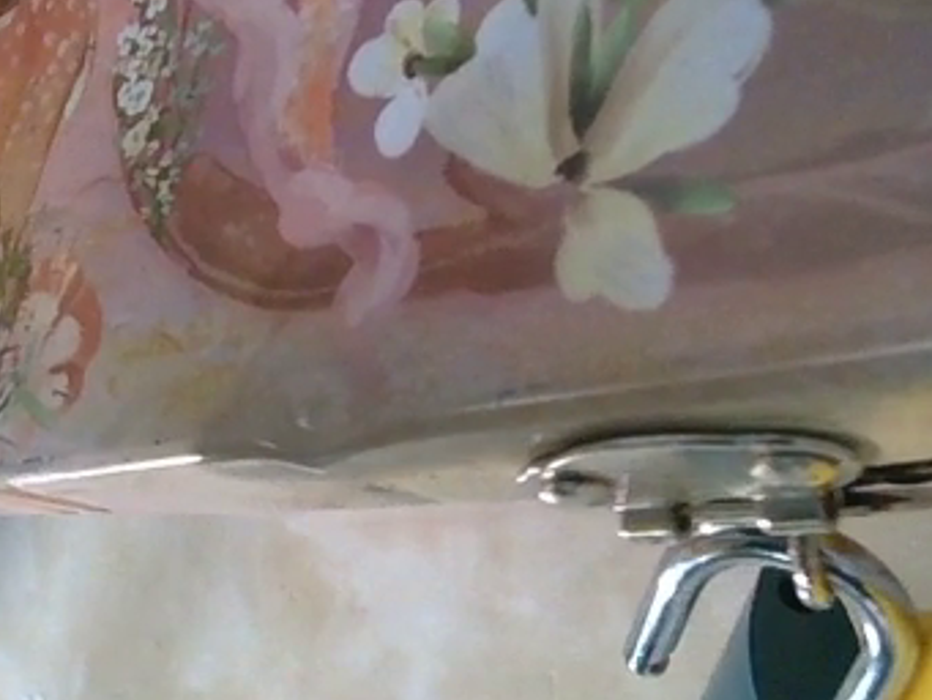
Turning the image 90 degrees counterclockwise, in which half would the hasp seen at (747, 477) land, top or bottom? Top.
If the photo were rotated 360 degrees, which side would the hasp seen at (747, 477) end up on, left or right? Right.
